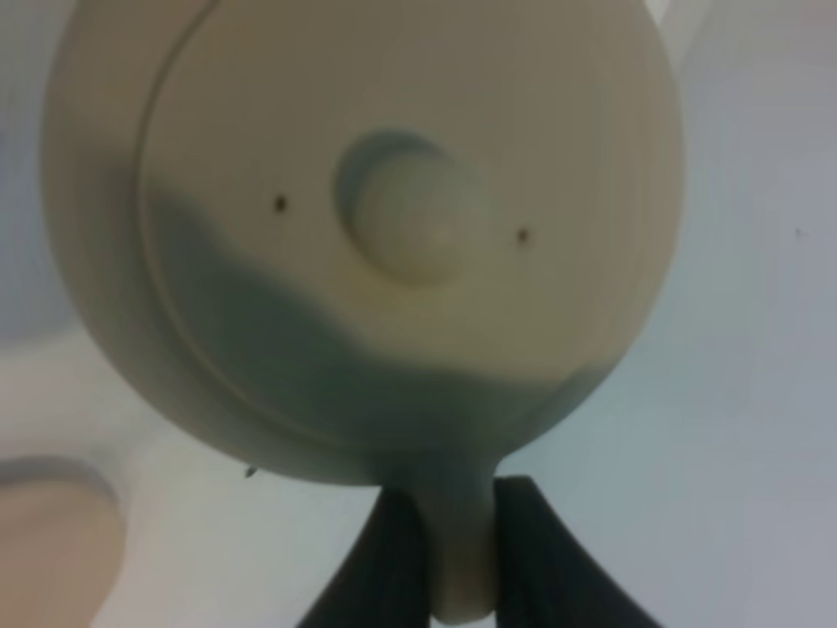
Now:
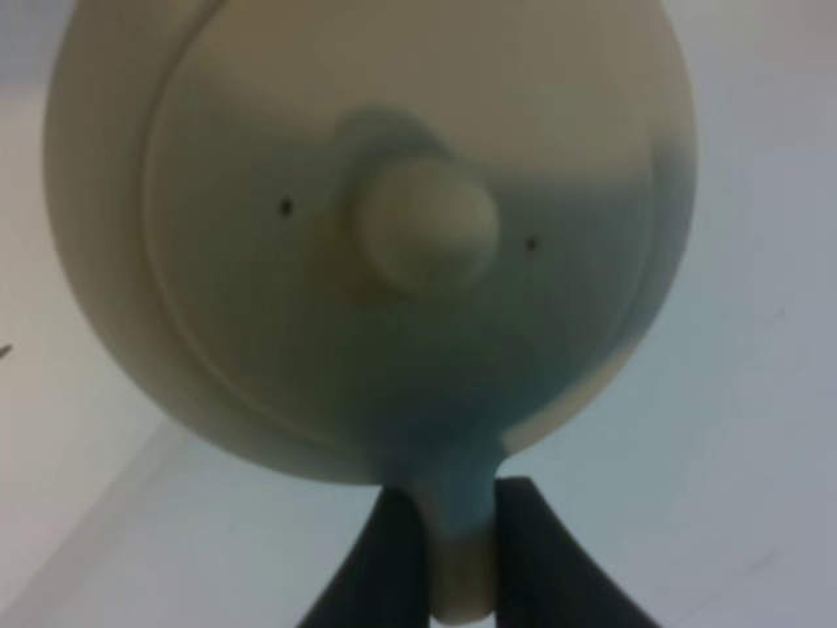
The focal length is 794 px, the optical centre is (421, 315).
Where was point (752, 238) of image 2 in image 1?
out of view
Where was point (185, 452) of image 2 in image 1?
hidden
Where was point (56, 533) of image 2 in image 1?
out of view
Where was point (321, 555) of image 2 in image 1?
out of view
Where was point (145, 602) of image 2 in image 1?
out of view
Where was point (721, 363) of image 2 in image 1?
out of view
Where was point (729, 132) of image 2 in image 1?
out of view
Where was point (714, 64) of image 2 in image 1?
out of view
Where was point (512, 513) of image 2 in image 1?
on the gripper
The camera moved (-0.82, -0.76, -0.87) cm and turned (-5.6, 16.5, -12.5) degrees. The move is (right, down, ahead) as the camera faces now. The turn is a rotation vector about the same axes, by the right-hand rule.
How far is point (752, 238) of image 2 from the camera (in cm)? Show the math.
In image 1: out of view, so can't triangulate
Depth ≈ 35.2 cm
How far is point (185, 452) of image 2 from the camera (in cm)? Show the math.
In image 1: hidden, so can't triangulate
Depth ≈ 50.1 cm
